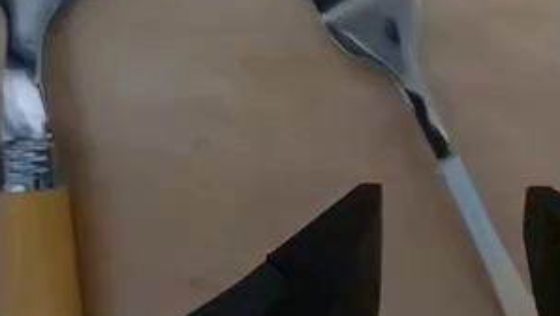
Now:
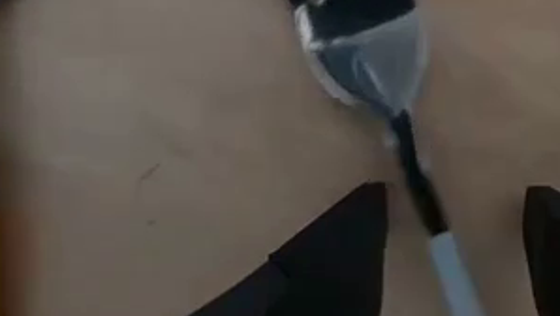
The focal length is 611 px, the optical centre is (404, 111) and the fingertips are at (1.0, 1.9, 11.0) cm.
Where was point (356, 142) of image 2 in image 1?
[375, 98]
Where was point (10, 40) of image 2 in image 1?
[76, 41]
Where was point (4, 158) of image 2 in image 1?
[75, 143]
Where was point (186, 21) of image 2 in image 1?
[221, 14]
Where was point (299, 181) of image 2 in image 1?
[333, 142]
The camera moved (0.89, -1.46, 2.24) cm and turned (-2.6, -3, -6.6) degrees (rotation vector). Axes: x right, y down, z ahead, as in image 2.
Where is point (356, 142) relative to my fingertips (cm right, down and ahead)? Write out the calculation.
Match in image 1: (375, 98)
Lens distortion: small
With the camera's turn undone = (375, 98) rotated by (2.6, 3, 6.6) degrees = (410, 69)
Disparity in y = 69 - 142 = -73 px
Pixels from centre = 69 - 111 = -42 px
Depth = (focal length * move down - pixels from centre * move ahead) / disparity = (611 * (-1.46) - (-42) * 2.24) / (-73) = (-892.06 - (-94.08)) / (-73) = -797.98 / (-73) = 10.9 cm
Right of the camera = (x - centre x) * depth / focal length = (356 - 404) * 10.9 / 611 = -0.9 cm
Down from the camera = (y - centre y) * depth / focal length = (142 - 111) * 10.9 / 611 = 0.6 cm
From the fingertips = (right, down, depth) - fingertips = (-0.9, 0.6, 10.9) - (1.0, 1.9, 11.0) = (-1.9, -1.3, -0.1) cm
Between the fingers? maybe
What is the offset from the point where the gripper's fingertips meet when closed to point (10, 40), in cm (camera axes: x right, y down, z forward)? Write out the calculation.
Match in image 1: (76, 41)
Lens distortion: small
With the camera's turn undone = (76, 41) rotated by (2.6, 3, 6.6) degrees = (125, -20)
Disparity in x = 125 - 10 = 115 px
Pixels from centre = 125 - 404 = -279 px
Depth = (focal length * move right - pixels from centre * move ahead) / disparity = (611 * 0.89 - (-279) * 2.24) / 115 = (543.79 - (-624.96)) / 115 = 1168.75 / 115 = 10.2 cm
Right of the camera = (x - centre x) * depth / focal length = (10 - 404) * 10.2 / 611 = -6.6 cm
Down from the camera = (y - centre y) * depth / focal length = (40 - 111) * 10.2 / 611 = -1.2 cm
From the fingertips = (right, down, depth) - fingertips = (-6.6, -1.2, 10.2) - (1.0, 1.9, 11.0) = (-7.6, -3.1, -0.8) cm
Between the fingers? no
